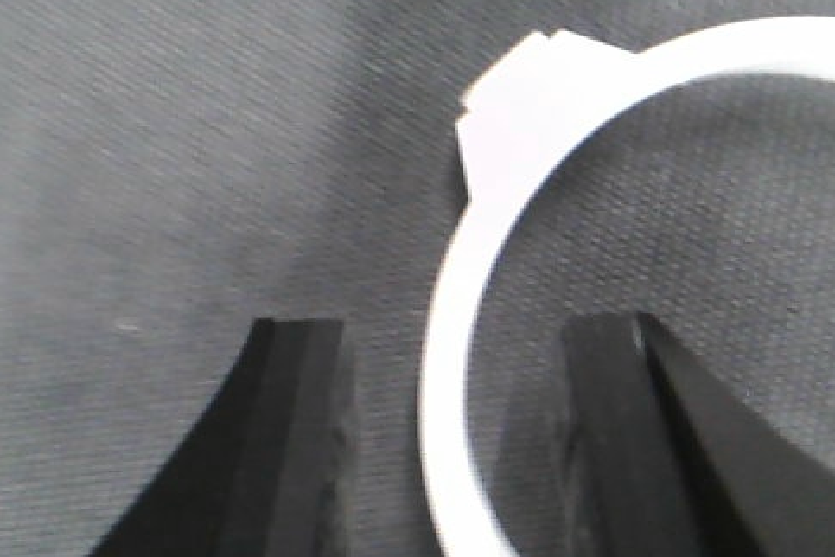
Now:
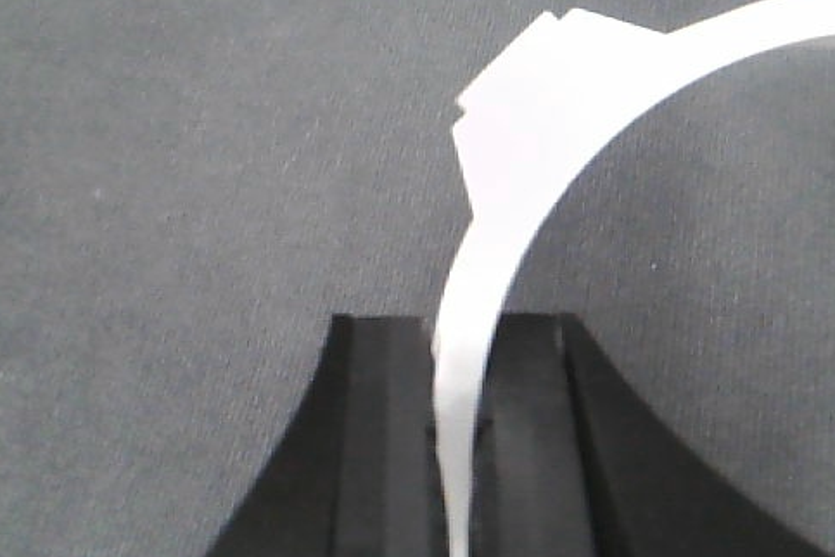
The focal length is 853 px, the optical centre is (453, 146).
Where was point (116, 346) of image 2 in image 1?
out of view
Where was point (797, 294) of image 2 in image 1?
[714, 168]
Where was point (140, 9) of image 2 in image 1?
out of view
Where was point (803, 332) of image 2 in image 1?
[714, 237]
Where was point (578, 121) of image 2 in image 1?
moved
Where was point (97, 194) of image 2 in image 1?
out of view
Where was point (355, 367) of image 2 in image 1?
on the gripper
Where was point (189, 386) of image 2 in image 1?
out of view
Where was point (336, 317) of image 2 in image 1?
on the gripper
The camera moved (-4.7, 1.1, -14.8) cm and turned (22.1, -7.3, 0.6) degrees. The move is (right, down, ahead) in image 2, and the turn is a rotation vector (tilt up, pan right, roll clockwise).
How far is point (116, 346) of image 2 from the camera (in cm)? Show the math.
Match in image 1: out of view, so can't triangulate
Depth ≈ 30.7 cm
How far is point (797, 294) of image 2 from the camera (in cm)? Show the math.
Match in image 1: (714, 168)
Lens distortion: small
Without the rotation = (714, 168) rotated by (-22.1, 7.3, -0.6) degrees = (873, 526)
Shift in y = 526 - 294 = 232 px
Pixels from centre = 526 - 146 = 380 px
Depth = (focal length · move down - pixels from centre · move ahead) / shift = (853 · 1.1 - 380 · (-14.8)) / 232 = (938.3 - (-5624)) / 232 = 6562.3 / 232 = 28.3 cm
